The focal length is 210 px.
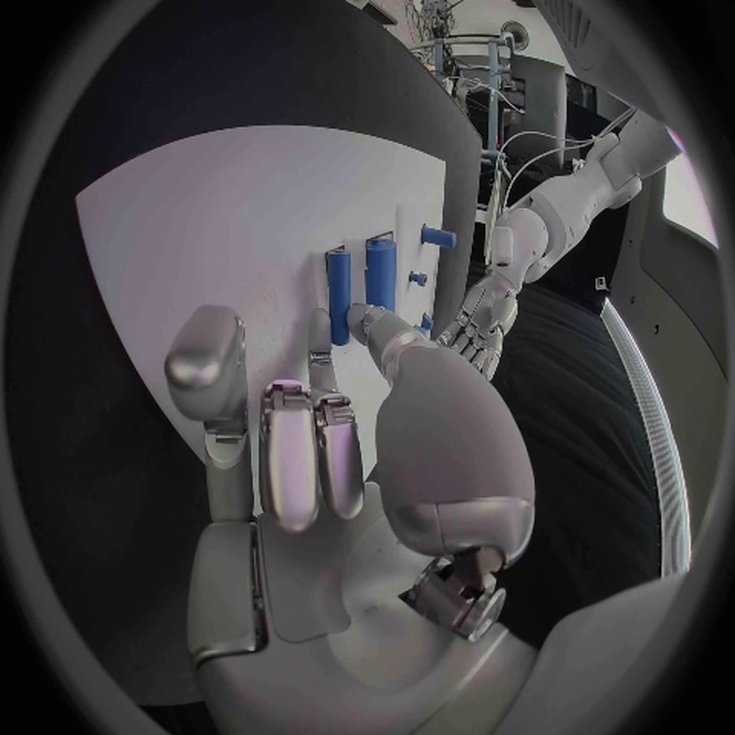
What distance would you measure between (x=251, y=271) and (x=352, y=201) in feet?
0.301

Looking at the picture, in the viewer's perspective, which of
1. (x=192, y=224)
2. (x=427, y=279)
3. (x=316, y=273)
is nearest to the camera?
(x=192, y=224)

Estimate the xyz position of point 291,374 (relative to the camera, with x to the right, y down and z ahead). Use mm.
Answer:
(-52, 4, 147)

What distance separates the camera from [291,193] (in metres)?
0.102

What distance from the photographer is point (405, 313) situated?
0.890 ft

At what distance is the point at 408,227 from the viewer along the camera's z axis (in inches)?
8.46

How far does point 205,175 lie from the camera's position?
63mm

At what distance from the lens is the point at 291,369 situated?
0.145 metres

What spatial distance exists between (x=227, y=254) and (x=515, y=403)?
1.243 meters

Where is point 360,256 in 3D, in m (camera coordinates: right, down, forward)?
(-0.001, -0.067, 0.148)

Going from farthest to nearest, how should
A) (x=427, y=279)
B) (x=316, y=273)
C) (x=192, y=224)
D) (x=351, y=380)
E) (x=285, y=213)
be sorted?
(x=427, y=279), (x=351, y=380), (x=316, y=273), (x=285, y=213), (x=192, y=224)

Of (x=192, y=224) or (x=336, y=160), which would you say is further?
(x=336, y=160)

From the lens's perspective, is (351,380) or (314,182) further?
(351,380)

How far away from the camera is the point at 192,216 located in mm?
65

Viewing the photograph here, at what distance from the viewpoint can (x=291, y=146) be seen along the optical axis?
90 mm

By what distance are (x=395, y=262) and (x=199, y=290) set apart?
137 millimetres

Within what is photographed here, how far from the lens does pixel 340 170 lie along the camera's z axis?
123mm

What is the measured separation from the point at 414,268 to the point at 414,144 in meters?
0.127

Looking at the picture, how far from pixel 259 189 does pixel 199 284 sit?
0.051 metres

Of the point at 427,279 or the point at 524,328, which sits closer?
the point at 427,279

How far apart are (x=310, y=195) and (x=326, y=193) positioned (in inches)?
0.59

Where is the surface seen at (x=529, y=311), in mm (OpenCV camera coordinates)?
(1535, -408, 1507)

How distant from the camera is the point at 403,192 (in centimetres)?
19.0
